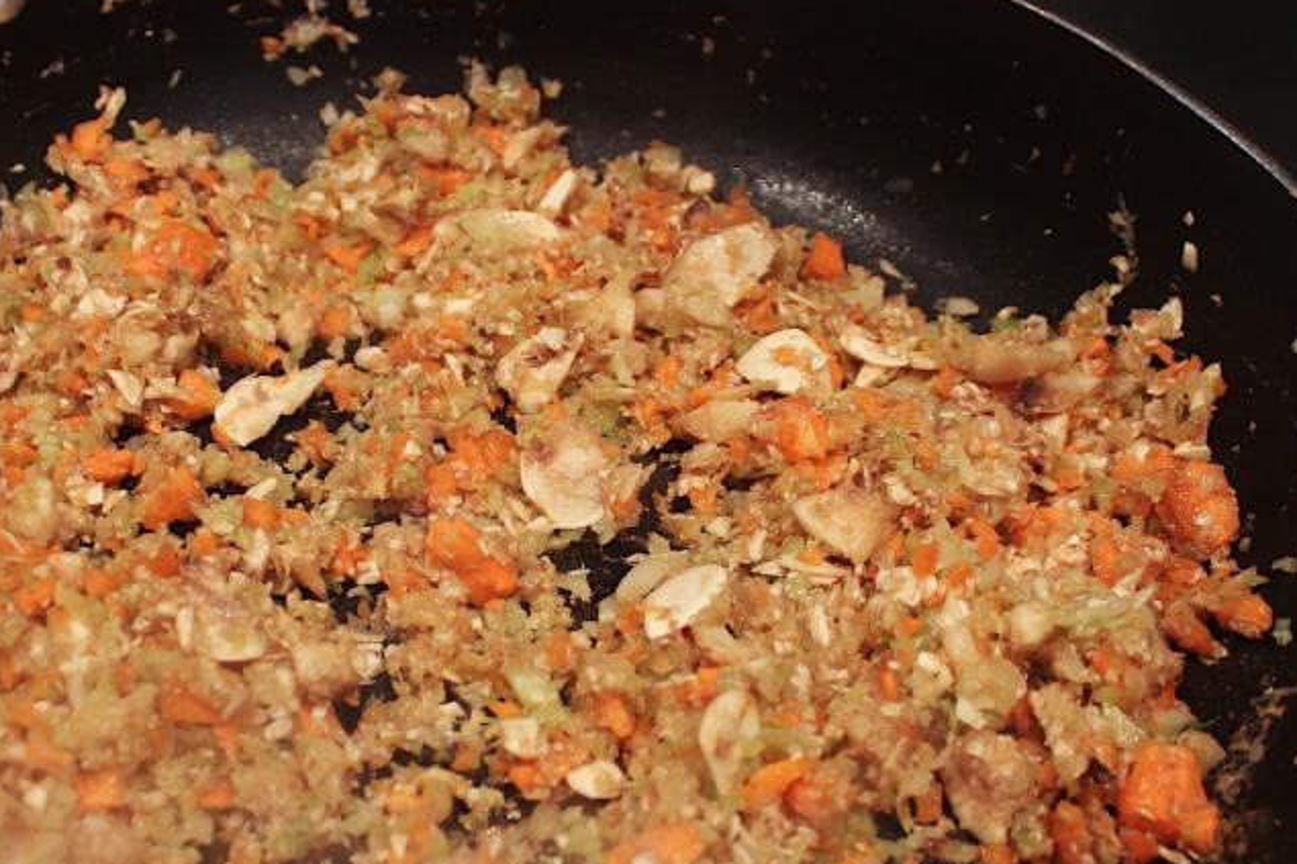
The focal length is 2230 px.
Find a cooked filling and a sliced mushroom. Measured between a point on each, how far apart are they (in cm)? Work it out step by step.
Cooked filling: pixel (429, 648), depth ~ 37.1 cm
Sliced mushroom: pixel (1014, 358), depth ~ 40.5 cm
Offset in the image plane ~ 11.7 cm
Depth offset = 40.5 - 37.1 = 3.4 cm
Straight-line distance = sqrt(offset in the image plane**2 + depth offset**2) = sqrt(11.7**2 + 3.4**2) = 12.2 cm
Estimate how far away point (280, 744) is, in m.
0.361
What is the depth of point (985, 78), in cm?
41.8
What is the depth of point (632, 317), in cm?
41.5
